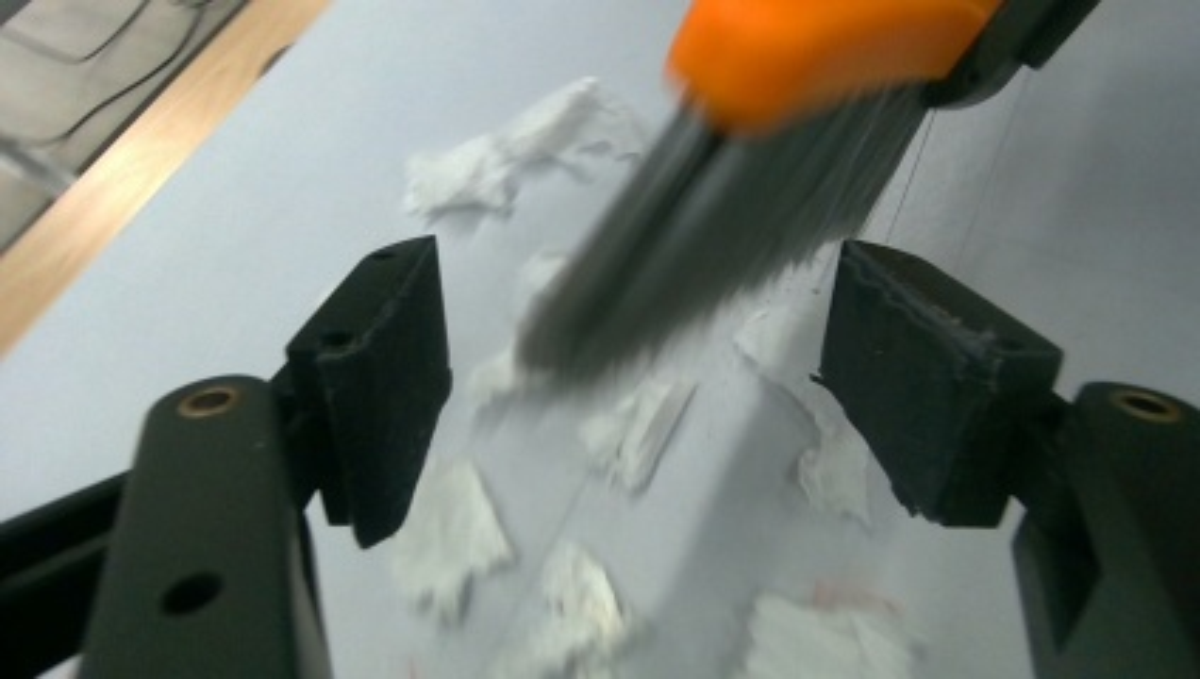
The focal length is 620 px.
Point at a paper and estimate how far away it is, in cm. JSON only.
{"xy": [451, 544], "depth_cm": 22.5}
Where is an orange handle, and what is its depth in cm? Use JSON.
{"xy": [774, 60], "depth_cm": 9.6}
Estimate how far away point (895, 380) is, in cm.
8.8
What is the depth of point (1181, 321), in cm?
21.3
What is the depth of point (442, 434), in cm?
24.6
